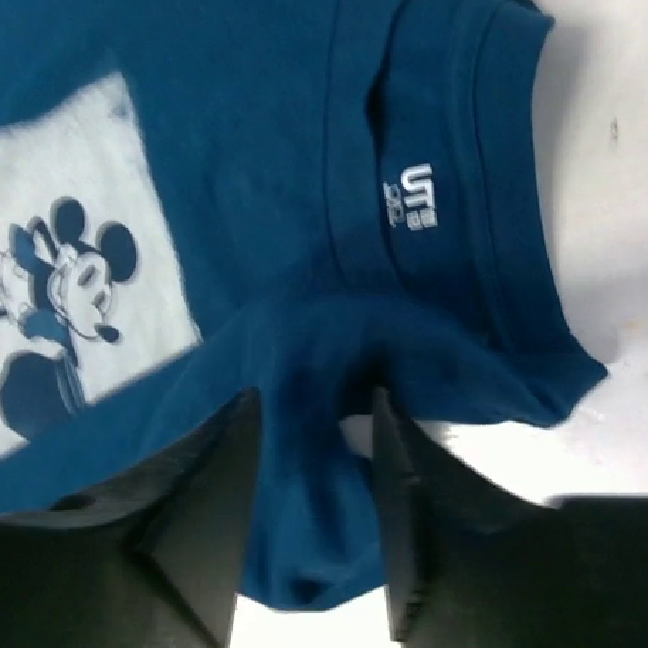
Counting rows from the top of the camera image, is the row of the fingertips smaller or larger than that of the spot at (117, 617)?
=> Smaller.
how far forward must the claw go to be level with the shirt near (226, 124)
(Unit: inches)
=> 5.1 in.
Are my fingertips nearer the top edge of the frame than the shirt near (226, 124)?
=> No.
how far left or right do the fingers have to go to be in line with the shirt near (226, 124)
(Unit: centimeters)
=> Left by 4.1 cm.
